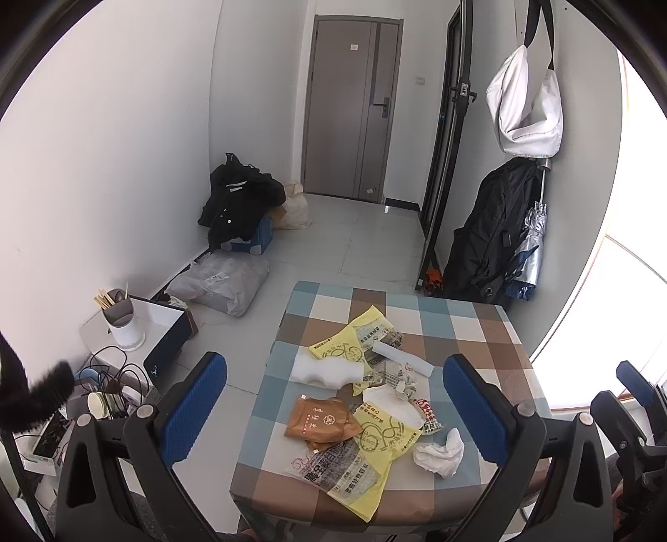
Operator: So how much further back is the surface at (x=426, y=119) than the surface at (x=244, y=209), then?
A) 25 cm
B) 81 cm
C) 55 cm
D) 37 cm
Robot: B
Operator: So how much further back is the surface at (x=273, y=79) than the surface at (x=182, y=428), then?
A) 93 cm
B) 139 cm
C) 207 cm
D) 62 cm
Robot: B
Operator: So how much further back is the surface at (x=154, y=243) than the surface at (x=446, y=324), then?
A) 7 cm
B) 13 cm
C) 24 cm
D) 46 cm
Robot: D
Operator: The surface at (x=439, y=259) — depth?
A) 29 cm
B) 136 cm
C) 63 cm
D) 294 cm
Robot: B
Operator: Estimate the distance that separates the surface at (x=182, y=428) and the surface at (x=426, y=119).
A) 260 cm
B) 177 cm
Robot: A
Operator: Roughly how far is the surface at (x=273, y=79) from the surface at (x=244, y=209) in the actual scene?
A) 273 cm
B) 126 cm
C) 58 cm
D) 27 cm
Robot: B
Operator: Length of the straight line joining the surface at (x=446, y=324) and the surface at (x=154, y=243)?
A) 109 cm
B) 52 cm
C) 471 cm
D) 226 cm
Robot: A
